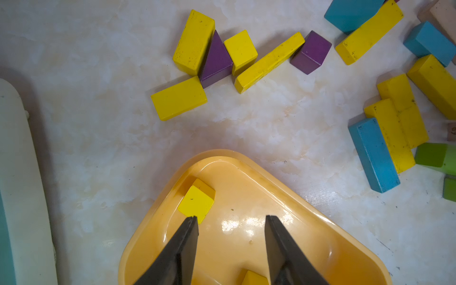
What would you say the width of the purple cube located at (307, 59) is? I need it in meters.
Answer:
0.030 m
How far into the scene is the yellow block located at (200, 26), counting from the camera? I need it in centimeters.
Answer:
17.6 cm
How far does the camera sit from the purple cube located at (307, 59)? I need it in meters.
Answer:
0.191 m
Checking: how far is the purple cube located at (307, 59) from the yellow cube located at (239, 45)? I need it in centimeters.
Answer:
8.3 cm
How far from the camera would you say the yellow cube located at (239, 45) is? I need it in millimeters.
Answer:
179 mm
